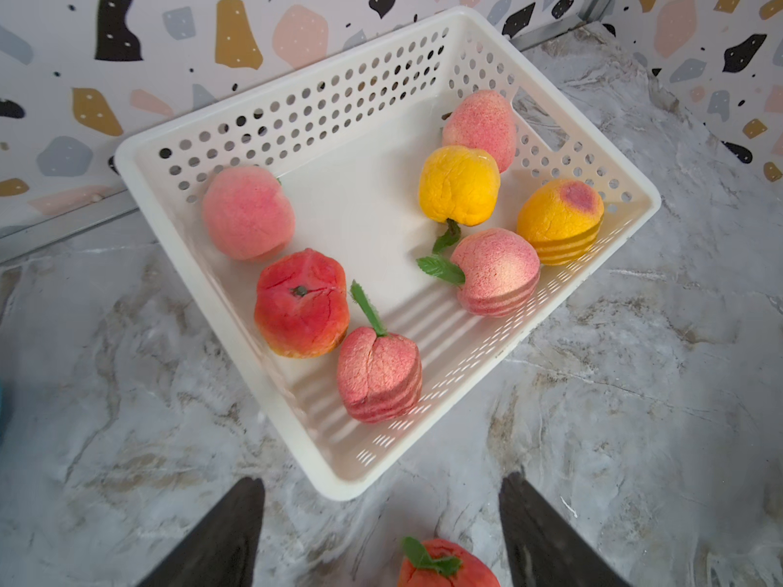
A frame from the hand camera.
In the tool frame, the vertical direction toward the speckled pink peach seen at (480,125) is up.
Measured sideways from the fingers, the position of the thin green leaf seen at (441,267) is 5.1 centimetres right.
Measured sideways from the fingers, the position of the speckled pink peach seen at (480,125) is 8.8 centimetres right.
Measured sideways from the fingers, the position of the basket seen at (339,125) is 4.1 centimetres left.
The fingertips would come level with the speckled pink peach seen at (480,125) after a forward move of 26.9 centimetres.
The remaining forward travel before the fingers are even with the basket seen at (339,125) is 29.8 centimetres.
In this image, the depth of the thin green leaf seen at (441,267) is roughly 28.7 centimetres.
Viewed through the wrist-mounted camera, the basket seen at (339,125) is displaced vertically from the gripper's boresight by 8.9 centimetres up.
